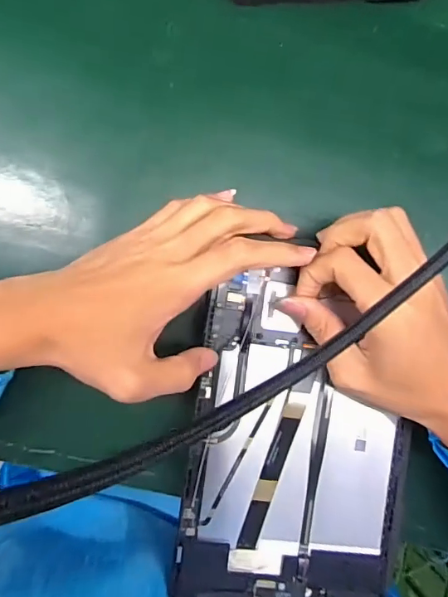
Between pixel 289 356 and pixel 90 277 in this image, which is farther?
pixel 289 356

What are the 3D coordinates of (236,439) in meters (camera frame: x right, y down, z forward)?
(0.008, 0.097, 0.330)

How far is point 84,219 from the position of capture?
1.138 ft

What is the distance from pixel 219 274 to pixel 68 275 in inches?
3.76

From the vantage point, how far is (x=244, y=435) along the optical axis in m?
0.330

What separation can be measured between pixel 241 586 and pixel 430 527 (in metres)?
0.152

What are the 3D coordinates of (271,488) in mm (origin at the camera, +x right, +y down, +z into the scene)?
(33, 133, 335)

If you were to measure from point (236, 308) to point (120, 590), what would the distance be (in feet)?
0.639

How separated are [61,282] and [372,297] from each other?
18.9cm

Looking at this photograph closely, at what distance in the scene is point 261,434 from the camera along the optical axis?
0.331 meters

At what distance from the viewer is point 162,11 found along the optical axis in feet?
1.510

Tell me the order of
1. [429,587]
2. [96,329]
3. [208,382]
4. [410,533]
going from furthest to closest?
1. [429,587]
2. [410,533]
3. [208,382]
4. [96,329]

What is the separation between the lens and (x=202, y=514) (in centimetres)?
32.7

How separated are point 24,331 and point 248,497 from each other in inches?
7.33

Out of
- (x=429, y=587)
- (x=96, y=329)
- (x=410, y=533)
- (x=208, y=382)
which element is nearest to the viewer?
(x=96, y=329)

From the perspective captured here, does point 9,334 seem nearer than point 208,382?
Yes

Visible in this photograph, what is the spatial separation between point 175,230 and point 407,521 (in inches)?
11.27

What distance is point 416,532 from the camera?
1.218 feet

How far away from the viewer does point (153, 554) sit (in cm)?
34.5

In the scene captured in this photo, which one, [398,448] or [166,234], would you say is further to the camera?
[398,448]

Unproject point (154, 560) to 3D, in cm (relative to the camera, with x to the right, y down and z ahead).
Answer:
(-4.9, 18.5, 34.0)

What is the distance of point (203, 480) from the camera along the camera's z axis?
0.327 meters

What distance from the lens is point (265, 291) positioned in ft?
1.078
